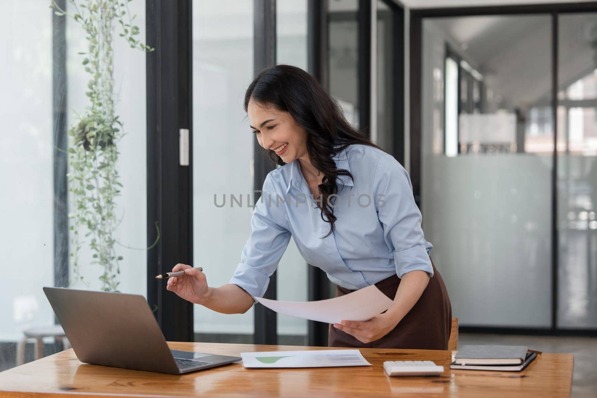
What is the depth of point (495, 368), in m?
1.39
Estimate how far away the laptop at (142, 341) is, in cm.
139.2
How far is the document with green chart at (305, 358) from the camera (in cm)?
150.9
